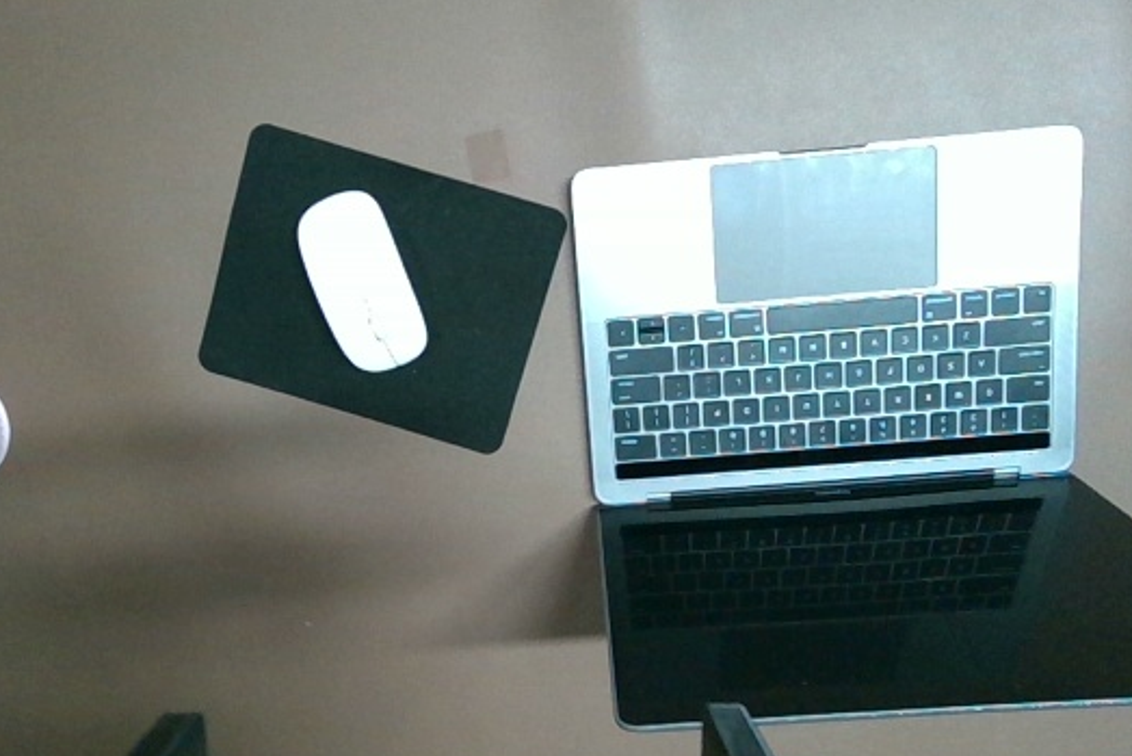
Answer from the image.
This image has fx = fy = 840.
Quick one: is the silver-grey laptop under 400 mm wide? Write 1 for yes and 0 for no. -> 1
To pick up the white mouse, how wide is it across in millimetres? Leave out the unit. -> 56
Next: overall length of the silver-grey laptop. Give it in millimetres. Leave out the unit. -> 299
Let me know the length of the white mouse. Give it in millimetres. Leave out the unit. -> 109
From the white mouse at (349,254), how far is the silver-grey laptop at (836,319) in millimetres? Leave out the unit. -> 301
